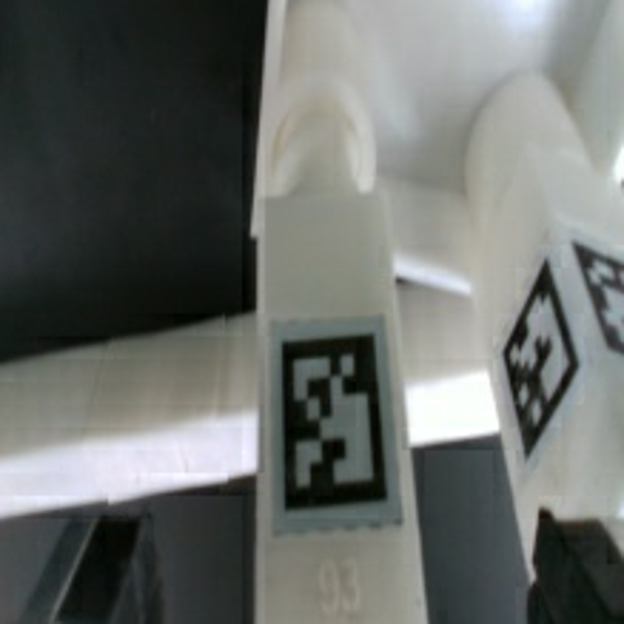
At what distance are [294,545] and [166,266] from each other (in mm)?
111

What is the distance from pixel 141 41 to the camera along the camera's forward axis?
139 millimetres

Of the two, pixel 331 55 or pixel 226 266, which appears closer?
pixel 331 55

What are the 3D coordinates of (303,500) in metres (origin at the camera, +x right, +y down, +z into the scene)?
(-0.002, 0.019, 0.083)

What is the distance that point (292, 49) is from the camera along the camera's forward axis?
0.117 m

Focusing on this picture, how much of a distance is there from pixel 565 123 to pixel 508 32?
2.4 centimetres

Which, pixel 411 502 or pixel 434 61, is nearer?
pixel 411 502

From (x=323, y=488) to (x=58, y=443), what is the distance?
0.426ft

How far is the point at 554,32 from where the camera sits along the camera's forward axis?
0.137 meters

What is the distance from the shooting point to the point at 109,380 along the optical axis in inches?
7.00

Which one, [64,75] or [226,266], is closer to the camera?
[64,75]

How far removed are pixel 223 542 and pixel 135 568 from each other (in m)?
0.176

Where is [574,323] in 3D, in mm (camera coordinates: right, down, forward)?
(55, 1, 94)

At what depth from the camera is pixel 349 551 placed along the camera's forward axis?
0.264ft

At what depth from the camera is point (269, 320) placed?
0.302 feet

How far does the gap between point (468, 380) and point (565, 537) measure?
0.084 meters

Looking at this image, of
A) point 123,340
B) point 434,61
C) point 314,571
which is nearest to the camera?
point 314,571

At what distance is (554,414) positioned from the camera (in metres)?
0.097

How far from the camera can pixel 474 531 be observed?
24.3 centimetres

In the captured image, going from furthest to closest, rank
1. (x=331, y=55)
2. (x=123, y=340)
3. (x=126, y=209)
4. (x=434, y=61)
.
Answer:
(x=123, y=340), (x=126, y=209), (x=434, y=61), (x=331, y=55)

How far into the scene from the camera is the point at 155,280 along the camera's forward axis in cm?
17.6

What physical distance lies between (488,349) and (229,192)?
3.58 inches

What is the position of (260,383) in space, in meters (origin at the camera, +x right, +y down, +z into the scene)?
(-0.010, 0.008, 0.090)
